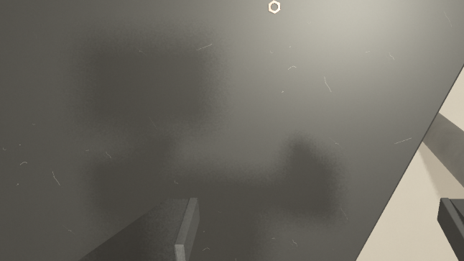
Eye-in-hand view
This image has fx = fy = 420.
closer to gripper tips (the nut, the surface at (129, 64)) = nut
